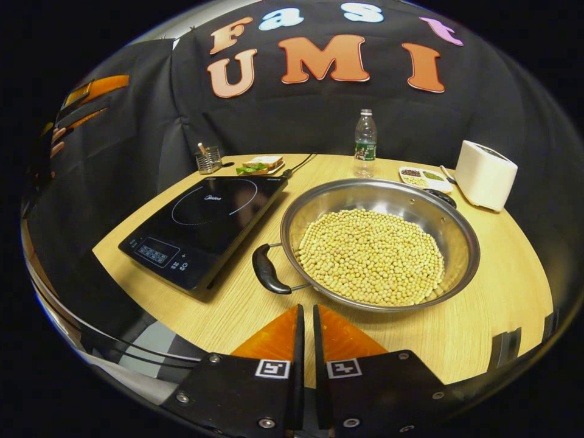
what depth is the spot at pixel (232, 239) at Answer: 276 millimetres
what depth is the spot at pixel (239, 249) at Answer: 319 millimetres
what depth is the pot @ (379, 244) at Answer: 253 millimetres
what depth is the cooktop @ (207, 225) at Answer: 310 millimetres
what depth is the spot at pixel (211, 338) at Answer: 183 millimetres
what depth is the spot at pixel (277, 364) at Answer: 64 millimetres
